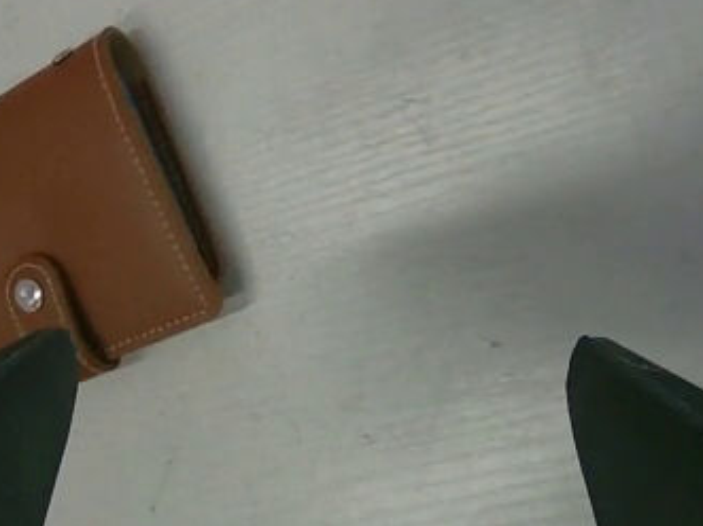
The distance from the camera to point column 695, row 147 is 0.179 m.
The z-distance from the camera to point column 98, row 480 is 0.256 m.
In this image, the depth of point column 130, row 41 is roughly 0.224 m.
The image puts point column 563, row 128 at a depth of 0.188 m.
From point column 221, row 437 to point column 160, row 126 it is 0.088 m.
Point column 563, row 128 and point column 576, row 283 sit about 0.036 m from each other.
